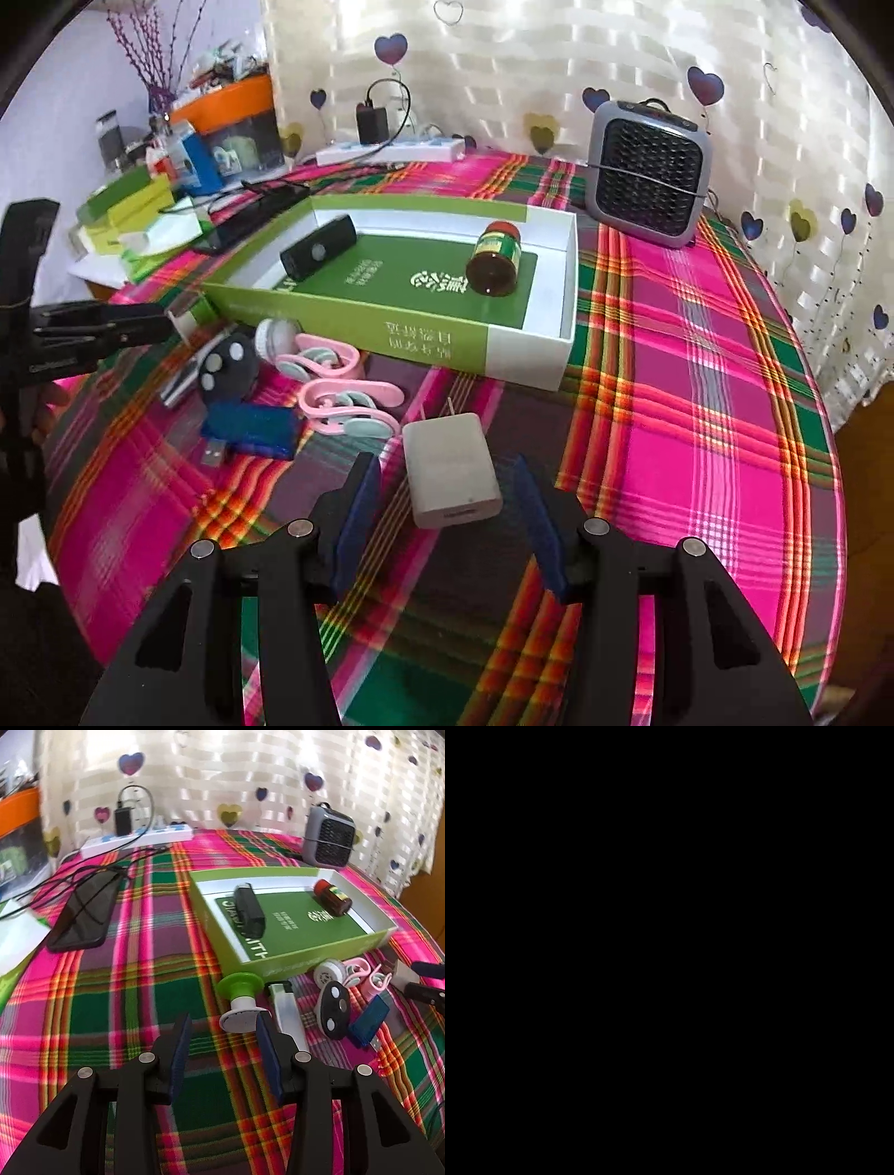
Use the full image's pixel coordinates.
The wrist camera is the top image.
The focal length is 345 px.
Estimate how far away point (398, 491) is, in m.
0.136
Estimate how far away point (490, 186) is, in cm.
36.2
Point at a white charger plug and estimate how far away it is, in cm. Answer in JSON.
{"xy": [451, 472], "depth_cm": 11.9}
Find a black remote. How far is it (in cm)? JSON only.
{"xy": [227, 363], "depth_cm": 16.3}
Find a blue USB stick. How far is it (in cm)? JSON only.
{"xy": [249, 427], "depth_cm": 14.1}
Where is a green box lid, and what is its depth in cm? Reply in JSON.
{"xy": [358, 321], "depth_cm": 16.8}
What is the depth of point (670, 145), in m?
0.195
